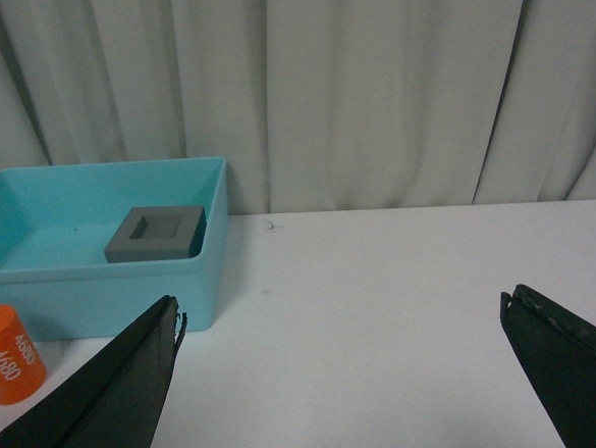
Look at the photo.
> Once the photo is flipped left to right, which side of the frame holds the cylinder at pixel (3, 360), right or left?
Right.
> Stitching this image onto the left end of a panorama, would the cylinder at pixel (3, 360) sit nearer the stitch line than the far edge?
No.
